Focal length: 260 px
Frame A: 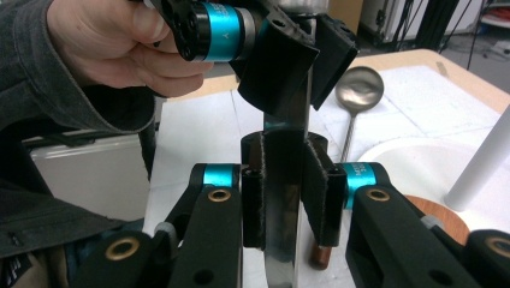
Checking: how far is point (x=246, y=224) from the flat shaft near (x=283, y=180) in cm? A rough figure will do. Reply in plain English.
The actual distance between point (x=246, y=224) and the flat shaft near (x=283, y=180) is close to 3 cm.
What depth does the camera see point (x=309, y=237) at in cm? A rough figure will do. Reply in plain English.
The range from the camera to point (x=309, y=237) is 26 cm.
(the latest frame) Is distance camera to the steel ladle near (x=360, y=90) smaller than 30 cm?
No
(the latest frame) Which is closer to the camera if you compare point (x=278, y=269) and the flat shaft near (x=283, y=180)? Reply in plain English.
Measured from the camera, the closer of point (x=278, y=269) and the flat shaft near (x=283, y=180) is the flat shaft near (x=283, y=180).
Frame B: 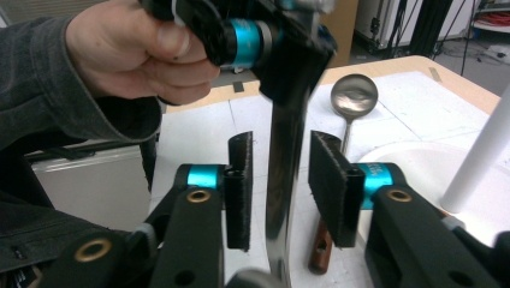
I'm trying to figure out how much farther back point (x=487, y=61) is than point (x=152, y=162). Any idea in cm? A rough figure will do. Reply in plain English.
The depth gap between point (x=152, y=162) and the farther point (x=487, y=61) is 154 cm.
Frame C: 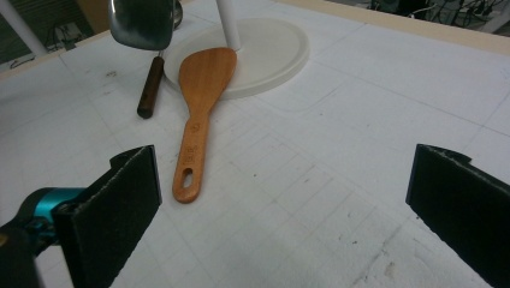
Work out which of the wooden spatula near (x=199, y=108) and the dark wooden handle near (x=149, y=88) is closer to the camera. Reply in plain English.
Of the wooden spatula near (x=199, y=108) and the dark wooden handle near (x=149, y=88), the camera is closer to the wooden spatula.
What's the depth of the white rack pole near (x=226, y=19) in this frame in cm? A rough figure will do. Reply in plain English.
From the viewpoint of this photo, the white rack pole near (x=226, y=19) is 34 cm away.
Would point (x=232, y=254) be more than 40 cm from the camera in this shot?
No
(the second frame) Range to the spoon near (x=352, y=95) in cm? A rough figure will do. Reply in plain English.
From where the picture was taken, the spoon near (x=352, y=95) is about 41 cm away.
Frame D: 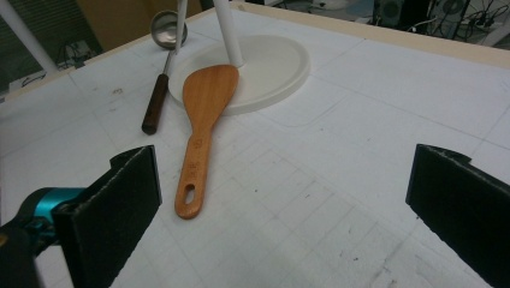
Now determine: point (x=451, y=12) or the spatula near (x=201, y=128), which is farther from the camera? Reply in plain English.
Comparing the spatula near (x=201, y=128) and point (x=451, y=12), the more distant object is point (x=451, y=12).
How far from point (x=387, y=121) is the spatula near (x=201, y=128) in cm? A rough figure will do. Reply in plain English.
Point (x=387, y=121) lies at a distance from the spatula near (x=201, y=128) of about 19 cm.
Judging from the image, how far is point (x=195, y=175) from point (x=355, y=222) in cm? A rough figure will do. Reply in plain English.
Straight-line distance, point (x=195, y=175) to point (x=355, y=222): 14 cm.
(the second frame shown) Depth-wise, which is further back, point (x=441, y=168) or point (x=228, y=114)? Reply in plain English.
Of point (x=441, y=168) and point (x=228, y=114), the camera is farther from point (x=228, y=114).
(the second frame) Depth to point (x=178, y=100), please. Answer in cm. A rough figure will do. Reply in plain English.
Point (x=178, y=100) appears at a camera distance of 19 cm.
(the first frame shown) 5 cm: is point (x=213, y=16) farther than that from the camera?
Yes
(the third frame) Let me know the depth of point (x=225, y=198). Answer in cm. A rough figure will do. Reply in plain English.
Point (x=225, y=198) sits 22 cm from the camera.
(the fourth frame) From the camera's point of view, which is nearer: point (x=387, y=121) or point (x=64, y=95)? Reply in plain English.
Of point (x=387, y=121) and point (x=64, y=95), the one in front from the camera's view is point (x=387, y=121).
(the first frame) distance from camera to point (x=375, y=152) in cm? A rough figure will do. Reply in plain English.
The distance from the camera to point (x=375, y=152) comes out to 32 cm.
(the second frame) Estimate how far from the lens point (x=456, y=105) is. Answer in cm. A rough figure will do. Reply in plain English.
The picture puts point (x=456, y=105) at a depth of 42 cm.
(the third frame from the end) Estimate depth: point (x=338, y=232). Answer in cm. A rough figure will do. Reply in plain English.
Along the camera's viewing axis, point (x=338, y=232) is 8 cm out.
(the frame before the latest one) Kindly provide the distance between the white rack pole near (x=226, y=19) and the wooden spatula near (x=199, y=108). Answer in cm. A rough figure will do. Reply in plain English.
Measured in 3D, the distance from the white rack pole near (x=226, y=19) to the wooden spatula near (x=199, y=108) is 14 cm.
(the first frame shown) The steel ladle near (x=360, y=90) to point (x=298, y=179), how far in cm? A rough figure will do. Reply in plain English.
Point (x=298, y=179) lies at a distance from the steel ladle near (x=360, y=90) of about 34 cm.
